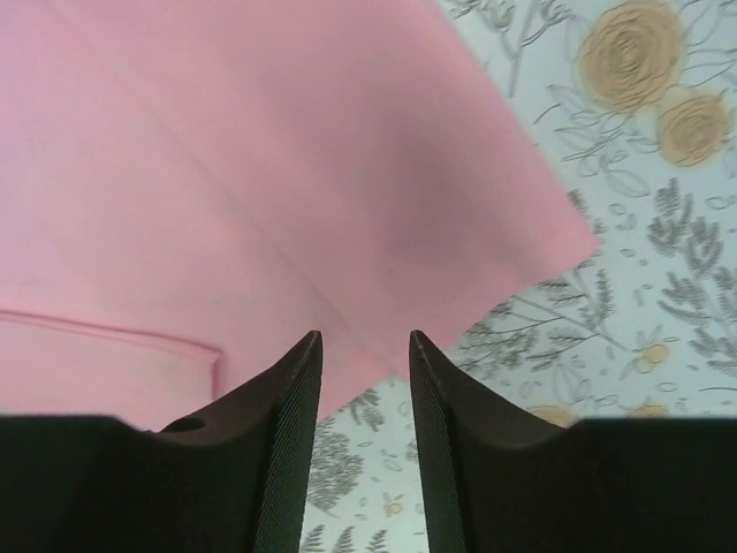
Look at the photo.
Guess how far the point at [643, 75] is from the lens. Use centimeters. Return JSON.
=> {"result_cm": 17.6}
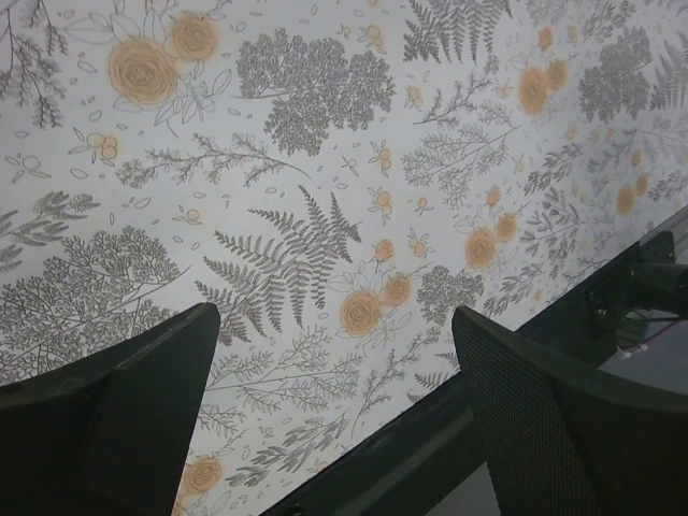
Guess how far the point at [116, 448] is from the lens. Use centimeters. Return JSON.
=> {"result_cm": 8.3}
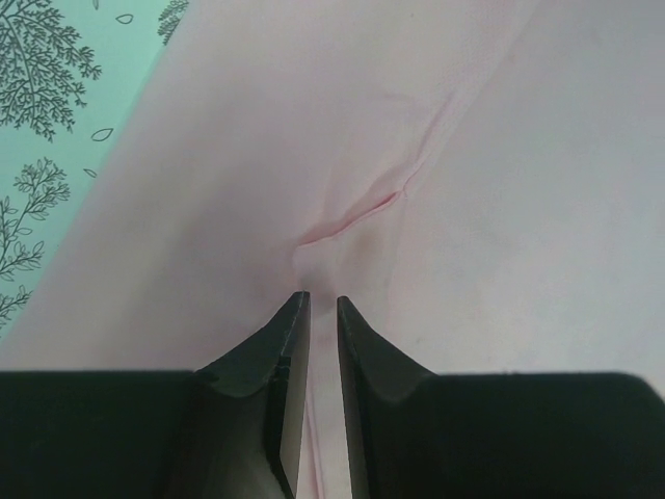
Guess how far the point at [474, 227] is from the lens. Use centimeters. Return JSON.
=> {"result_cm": 17.5}
